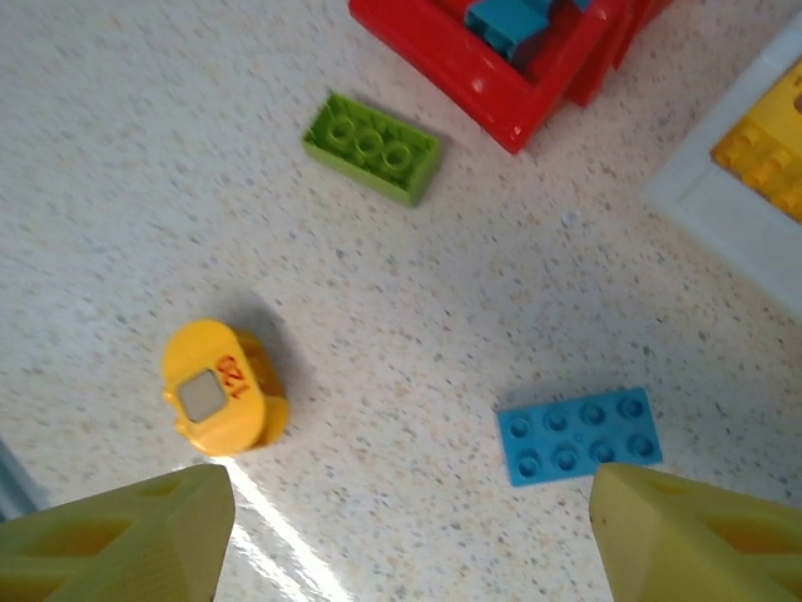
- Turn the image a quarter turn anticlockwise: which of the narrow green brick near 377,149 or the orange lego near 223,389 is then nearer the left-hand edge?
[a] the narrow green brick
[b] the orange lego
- a
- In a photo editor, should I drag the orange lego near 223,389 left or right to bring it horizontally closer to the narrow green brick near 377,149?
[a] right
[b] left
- a
